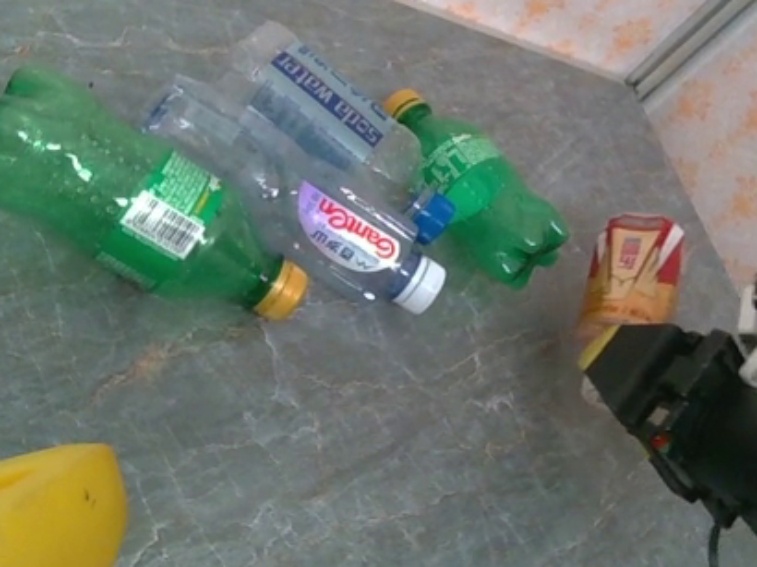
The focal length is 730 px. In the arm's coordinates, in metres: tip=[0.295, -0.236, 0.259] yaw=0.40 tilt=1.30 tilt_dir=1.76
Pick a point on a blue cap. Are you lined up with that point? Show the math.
Blue cap: pixel (438, 213)
Spot straight below the gripper: below the picture
Error right in the picture ≈ 0.120 m
Error up in the picture ≈ 0.269 m
Picture right, in the arm's axes = (cos(yaw), sin(yaw)) = (cos(0.40), sin(0.40)) = (0.921, 0.389)
Picture up, in the arm's axes = (-sin(yaw), cos(yaw)) = (-0.389, 0.921)
Move = error right × picture right + error up × picture up = 0.120 × (0.921, 0.389) + 0.269 × (-0.389, 0.921) = (0.006, 0.294) m
Goal = tip + move = (0.295, -0.236) + (0.006, 0.294) = (0.301, 0.058) m
Distance to move = √(0.006² + 0.294²) = 0.294 m
Lined up (within 0.02 m)? 0.294 ≥ 0.02, so no
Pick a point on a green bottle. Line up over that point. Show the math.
Green bottle: pixel (48, 157)
Spot straight below the gripper: below the picture
Error right in the picture ≈ -0.077 m
Error up in the picture ≈ 0.181 m
Picture right, in the arm's axes = (cos(yaw), sin(yaw)) = (cos(0.40), sin(0.40)) = (0.921, 0.389)
Picture up, in the arm's axes = (-sin(yaw), cos(yaw)) = (-0.389, 0.921)
Move = error right × picture right + error up × picture up = -0.077 × (0.921, 0.389) + 0.181 × (-0.389, 0.921) = (-0.141, 0.137) m
Goal = tip + move = (0.295, -0.236) + (-0.141, 0.137) = (0.154, -0.099) m
Distance to move = √((-0.141)² + 0.137²) = 0.197 m
Lined up before the move (within 0.02 m)? 0.197 ≥ 0.02, so no
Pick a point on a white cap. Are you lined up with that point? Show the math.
White cap: pixel (425, 283)
Spot straight below the gripper: below the picture
Error right in the picture ≈ 0.115 m
Error up in the picture ≈ 0.214 m
Picture right, in the arm's axes = (cos(yaw), sin(yaw)) = (cos(0.40), sin(0.40)) = (0.921, 0.389)
Picture up, in the arm's axes = (-sin(yaw), cos(yaw)) = (-0.389, 0.921)
Move = error right × picture right + error up × picture up = 0.115 × (0.921, 0.389) + 0.214 × (-0.389, 0.921) = (0.023, 0.242) m
Goal = tip + move = (0.295, -0.236) + (0.023, 0.242) = (0.318, 0.006) m
Distance to move = √(0.023² + 0.242²) = 0.243 m
Lined up (within 0.02 m)? 0.243 ≥ 0.02, so no
